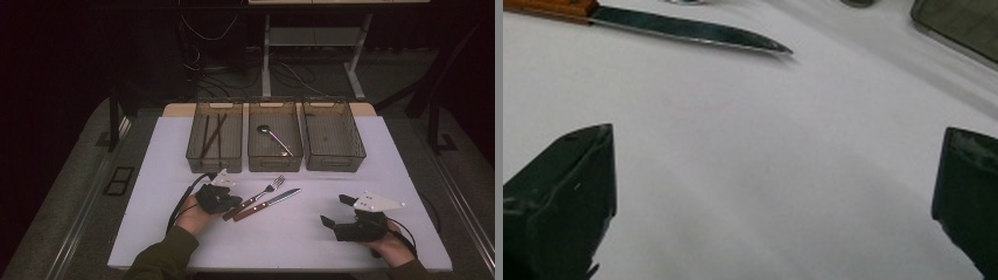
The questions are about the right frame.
* **the table near (x=730, y=175) depth (mm):** 159
* **sensor-to-spot at (x=940, y=33) distance (mm):** 208
* **sensor-to-spot at (x=761, y=276) distance (mm):** 135
* **the spot at (x=556, y=205) or the spot at (x=722, y=122) farther away:** spot at (x=722, y=122)
